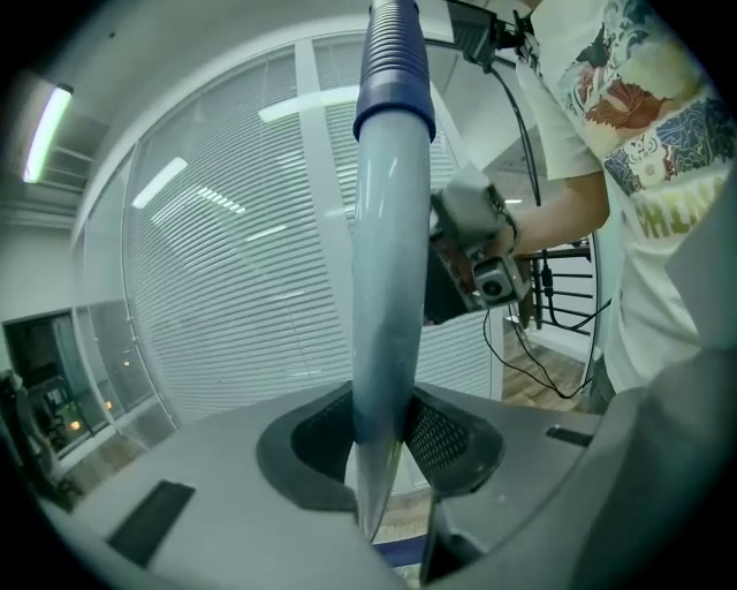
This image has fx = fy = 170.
[request] I need to know if the spot at (280, 356) is closer than 870 mm to the camera.
[reply] yes
[request] What distance is there between the spot at (281, 233) and the spot at (271, 361)?
[reply] 458 mm
[request] what is distance of the spot at (341, 241) to the camera
[reply] 533 mm
[request] Let me know whether the spot at (473, 331) is farther from the camera than 1000 mm.
[reply] no
